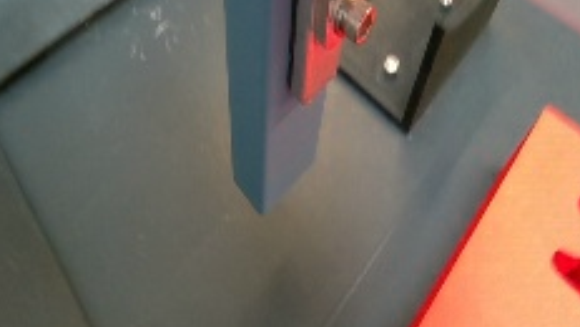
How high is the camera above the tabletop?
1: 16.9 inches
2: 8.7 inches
2
